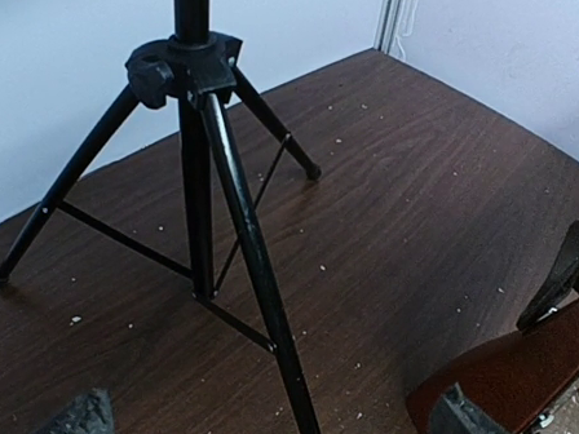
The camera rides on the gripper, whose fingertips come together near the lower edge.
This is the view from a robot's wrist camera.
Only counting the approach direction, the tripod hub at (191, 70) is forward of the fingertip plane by 15.2 centimeters.
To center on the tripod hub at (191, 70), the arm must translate left.
